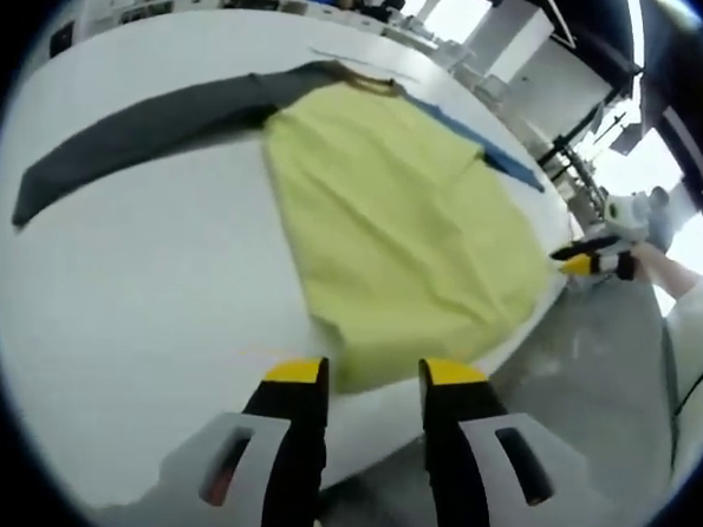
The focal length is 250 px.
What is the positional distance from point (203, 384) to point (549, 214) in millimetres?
617

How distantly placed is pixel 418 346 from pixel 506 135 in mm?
785

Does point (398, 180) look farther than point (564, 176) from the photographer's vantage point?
No

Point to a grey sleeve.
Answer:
(136, 136)

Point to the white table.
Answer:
[136,297]

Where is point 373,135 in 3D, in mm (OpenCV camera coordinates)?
(23, -142, 251)

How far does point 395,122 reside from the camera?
0.290 meters

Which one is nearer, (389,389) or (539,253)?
(389,389)

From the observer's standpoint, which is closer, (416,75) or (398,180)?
(398,180)

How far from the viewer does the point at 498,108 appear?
254.1 centimetres

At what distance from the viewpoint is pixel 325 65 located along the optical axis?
0.283 meters

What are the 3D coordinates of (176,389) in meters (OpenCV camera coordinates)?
(-0.088, 0.063, 0.090)

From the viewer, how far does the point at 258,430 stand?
2.30 inches

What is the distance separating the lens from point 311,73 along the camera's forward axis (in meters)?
0.271

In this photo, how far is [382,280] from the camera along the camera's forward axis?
0.544ft

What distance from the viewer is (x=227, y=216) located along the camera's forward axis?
146 mm

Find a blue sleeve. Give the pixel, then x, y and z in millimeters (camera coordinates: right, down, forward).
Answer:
(505, 162), at (314, -207, 416)

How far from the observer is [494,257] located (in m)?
0.233

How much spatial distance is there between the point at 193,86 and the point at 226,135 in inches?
4.66

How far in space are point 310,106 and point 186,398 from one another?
279mm
